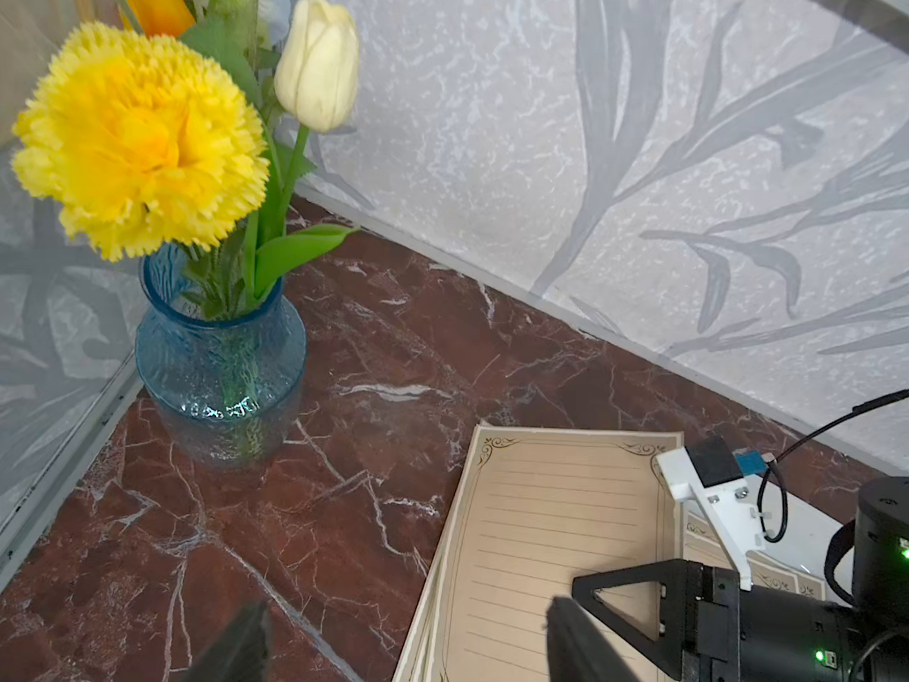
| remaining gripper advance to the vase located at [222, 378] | 211 millimetres |
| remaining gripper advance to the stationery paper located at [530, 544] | 222 millimetres |
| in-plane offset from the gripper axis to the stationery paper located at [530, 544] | 103 millimetres right, then 219 millimetres down |
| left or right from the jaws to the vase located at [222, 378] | left |
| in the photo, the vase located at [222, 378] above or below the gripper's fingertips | above |
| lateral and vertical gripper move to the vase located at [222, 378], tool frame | 125 millimetres left, then 63 millimetres down |
